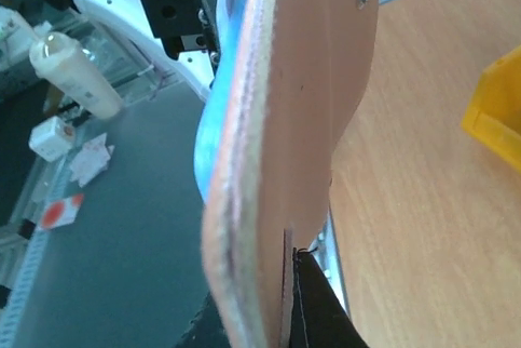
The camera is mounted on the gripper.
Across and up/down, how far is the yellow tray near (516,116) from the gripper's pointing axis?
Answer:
right 0.256 m; down 0.113 m
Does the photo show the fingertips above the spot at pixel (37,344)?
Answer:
yes
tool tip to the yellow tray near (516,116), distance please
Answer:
approximately 0.433 m
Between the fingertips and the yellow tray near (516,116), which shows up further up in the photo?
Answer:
the yellow tray near (516,116)
